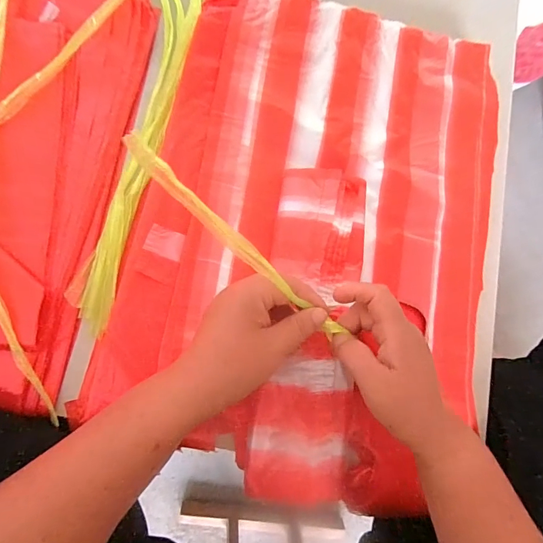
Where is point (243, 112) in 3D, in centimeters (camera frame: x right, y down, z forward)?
(-3.1, -17.1, 41.7)

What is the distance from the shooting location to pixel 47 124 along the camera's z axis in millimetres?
392

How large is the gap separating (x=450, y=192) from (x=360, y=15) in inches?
8.98

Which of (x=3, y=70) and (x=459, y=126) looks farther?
(x=459, y=126)

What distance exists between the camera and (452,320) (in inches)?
15.47

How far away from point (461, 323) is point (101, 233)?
15.00 inches

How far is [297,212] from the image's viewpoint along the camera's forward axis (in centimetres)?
37.6

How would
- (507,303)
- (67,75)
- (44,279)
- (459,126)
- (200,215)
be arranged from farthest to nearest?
1. (507,303)
2. (459,126)
3. (67,75)
4. (44,279)
5. (200,215)

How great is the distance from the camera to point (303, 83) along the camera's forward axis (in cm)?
43.2

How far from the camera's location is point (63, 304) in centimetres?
35.5

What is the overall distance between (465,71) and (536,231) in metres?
0.727

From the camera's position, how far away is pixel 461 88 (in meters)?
0.457

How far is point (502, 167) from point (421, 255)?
0.177m

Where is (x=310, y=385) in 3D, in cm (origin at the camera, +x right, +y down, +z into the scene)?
(3.4, 10.3, 33.4)

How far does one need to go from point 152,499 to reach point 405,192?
697 mm

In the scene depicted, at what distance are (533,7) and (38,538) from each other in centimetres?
111.9

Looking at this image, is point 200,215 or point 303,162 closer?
point 200,215

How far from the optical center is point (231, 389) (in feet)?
0.856

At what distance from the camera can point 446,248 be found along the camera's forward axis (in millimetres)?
416

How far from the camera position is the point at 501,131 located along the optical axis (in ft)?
1.632

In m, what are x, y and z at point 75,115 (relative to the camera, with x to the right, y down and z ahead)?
(-0.209, -0.165, 0.404)

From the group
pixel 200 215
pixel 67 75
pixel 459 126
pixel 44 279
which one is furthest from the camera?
pixel 459 126
